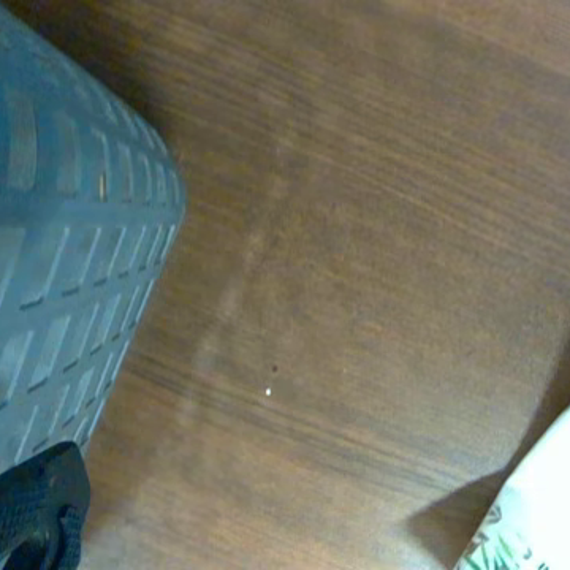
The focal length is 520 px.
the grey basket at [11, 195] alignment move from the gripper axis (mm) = left 80, up 37
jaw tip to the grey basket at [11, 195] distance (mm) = 102
